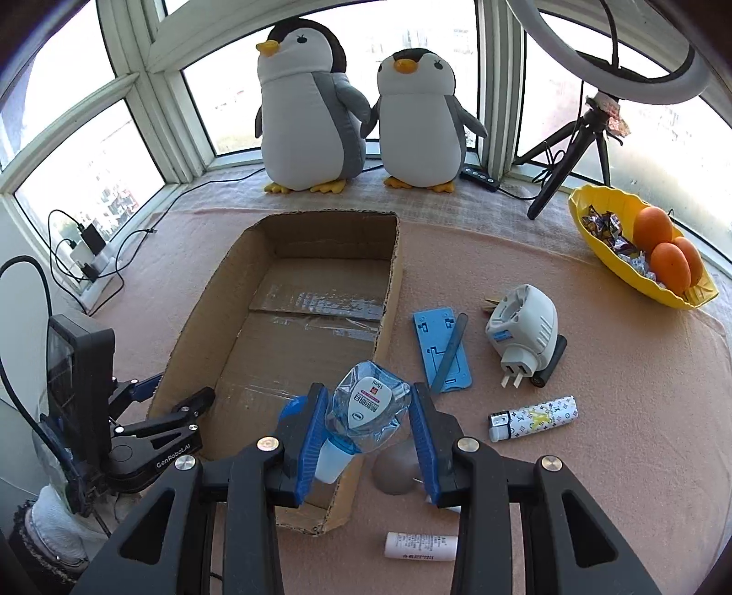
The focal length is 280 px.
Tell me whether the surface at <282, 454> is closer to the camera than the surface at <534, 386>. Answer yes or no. yes
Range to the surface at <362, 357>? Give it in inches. 9.5 in
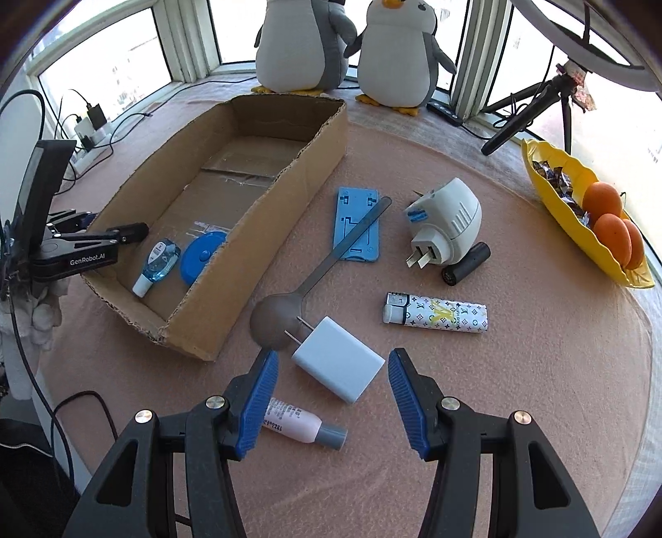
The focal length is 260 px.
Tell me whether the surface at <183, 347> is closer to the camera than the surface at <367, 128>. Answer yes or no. yes
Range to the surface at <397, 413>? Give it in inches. 6.0 in
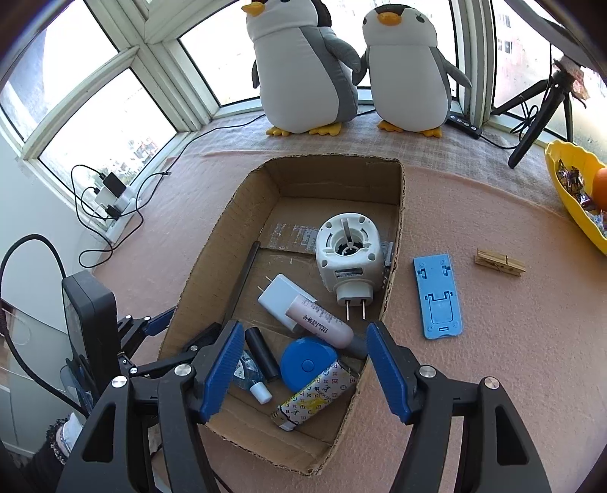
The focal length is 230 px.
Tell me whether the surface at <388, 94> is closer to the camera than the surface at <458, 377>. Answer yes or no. no
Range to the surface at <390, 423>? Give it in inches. 5.9 in
